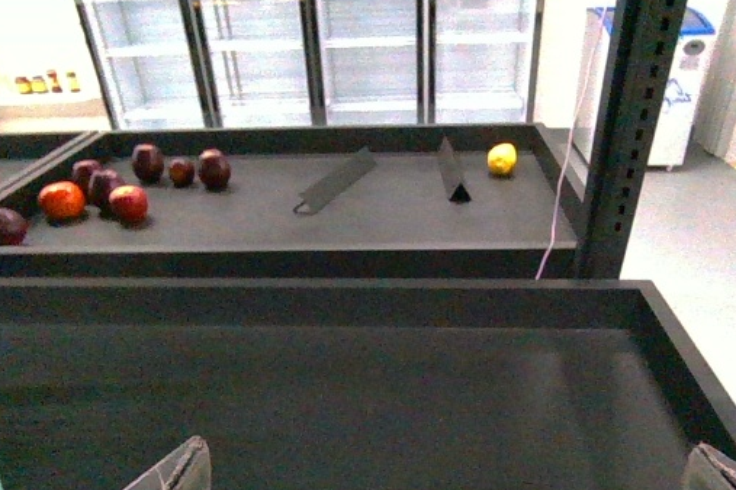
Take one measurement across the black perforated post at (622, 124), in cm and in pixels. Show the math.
Real size ≈ 7.2 cm
Opposite edges: (598, 118), (654, 132)
Apparent size = √((654 − 598)² + (132 − 118)²) = 58 px
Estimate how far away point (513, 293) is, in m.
0.819
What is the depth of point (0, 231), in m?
1.071
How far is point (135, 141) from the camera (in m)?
1.539
